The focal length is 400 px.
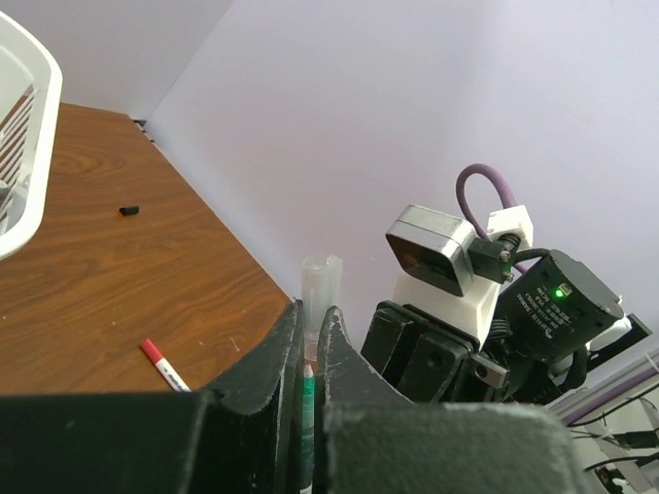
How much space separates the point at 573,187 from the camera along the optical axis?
0.687m

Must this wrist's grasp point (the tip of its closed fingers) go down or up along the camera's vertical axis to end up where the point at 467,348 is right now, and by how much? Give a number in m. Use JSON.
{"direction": "down", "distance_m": 0.025}

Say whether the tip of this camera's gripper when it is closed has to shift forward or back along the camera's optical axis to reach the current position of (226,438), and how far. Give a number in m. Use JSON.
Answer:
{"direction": "back", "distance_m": 0.097}

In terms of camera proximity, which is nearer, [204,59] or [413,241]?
[413,241]

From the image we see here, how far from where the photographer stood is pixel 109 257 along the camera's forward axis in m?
0.535

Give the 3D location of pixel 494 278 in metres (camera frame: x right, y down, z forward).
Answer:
(0.079, 0.014, 0.200)

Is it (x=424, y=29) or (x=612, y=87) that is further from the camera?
(x=424, y=29)

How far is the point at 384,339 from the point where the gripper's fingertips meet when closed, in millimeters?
81

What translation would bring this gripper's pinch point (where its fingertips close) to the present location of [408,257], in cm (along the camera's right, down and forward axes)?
(4.7, -2.0, 6.8)

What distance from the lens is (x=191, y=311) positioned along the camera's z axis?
0.582 m

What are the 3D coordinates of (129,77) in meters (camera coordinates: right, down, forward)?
(-0.405, -0.338, 0.778)

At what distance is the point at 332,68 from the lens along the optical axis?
2.551ft

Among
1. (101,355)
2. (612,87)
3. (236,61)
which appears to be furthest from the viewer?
(236,61)

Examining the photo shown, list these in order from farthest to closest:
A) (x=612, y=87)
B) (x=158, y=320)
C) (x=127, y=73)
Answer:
(x=127, y=73) > (x=612, y=87) > (x=158, y=320)

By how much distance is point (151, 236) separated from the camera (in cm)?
63.2

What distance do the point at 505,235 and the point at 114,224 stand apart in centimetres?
56.6

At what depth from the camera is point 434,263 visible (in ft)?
0.663

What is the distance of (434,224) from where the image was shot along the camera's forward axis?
20.0cm

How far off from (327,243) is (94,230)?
16.94 inches

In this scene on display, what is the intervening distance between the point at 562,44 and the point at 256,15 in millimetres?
571

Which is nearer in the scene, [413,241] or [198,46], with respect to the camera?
[413,241]

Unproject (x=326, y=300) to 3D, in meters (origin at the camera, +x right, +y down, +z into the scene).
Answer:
(-0.003, 0.017, 0.141)

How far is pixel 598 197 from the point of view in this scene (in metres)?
0.677

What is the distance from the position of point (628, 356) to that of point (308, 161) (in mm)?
702

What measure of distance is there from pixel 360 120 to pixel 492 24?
27.7cm

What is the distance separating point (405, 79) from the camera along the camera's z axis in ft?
2.428

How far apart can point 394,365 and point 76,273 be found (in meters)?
0.436
